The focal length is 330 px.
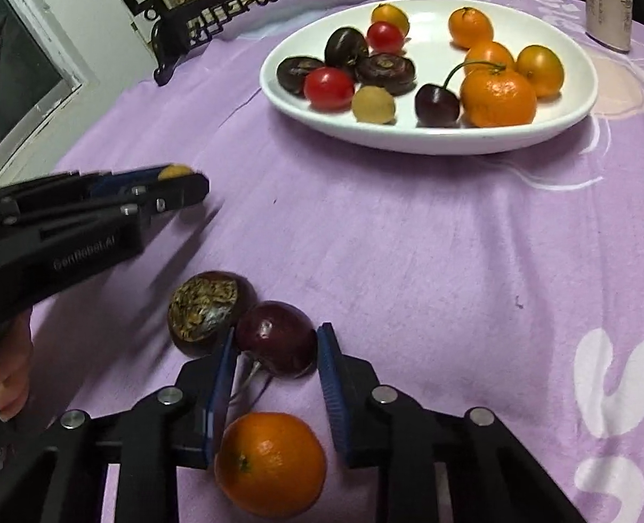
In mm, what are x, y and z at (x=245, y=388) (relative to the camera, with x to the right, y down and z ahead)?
(-31, 54, 128)

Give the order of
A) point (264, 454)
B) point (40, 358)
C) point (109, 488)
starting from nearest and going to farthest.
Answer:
point (264, 454), point (109, 488), point (40, 358)

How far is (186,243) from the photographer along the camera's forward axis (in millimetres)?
184

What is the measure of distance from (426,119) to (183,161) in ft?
0.60

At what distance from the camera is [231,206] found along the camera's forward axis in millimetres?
190

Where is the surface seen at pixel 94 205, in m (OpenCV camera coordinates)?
(-0.087, -0.021, 0.103)

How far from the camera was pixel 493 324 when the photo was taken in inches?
4.53

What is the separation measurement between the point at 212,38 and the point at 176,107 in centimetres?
22.6

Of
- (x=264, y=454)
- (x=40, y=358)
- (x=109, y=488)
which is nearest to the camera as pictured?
(x=264, y=454)

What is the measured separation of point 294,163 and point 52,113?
1.31m

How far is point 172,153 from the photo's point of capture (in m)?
0.25

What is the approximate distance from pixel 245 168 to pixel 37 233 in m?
0.15

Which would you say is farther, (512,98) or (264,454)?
(512,98)

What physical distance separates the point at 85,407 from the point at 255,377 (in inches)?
4.37

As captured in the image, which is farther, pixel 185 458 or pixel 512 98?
pixel 512 98

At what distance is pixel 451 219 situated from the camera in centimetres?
14.6

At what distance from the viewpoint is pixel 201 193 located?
0.17m

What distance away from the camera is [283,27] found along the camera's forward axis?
1.278ft

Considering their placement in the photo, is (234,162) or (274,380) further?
(234,162)

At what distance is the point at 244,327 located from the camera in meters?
0.11

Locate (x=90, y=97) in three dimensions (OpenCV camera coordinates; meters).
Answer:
(-0.891, -0.652, 0.936)

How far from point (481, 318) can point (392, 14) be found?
10.22 inches

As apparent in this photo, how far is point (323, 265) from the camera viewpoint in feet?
0.50
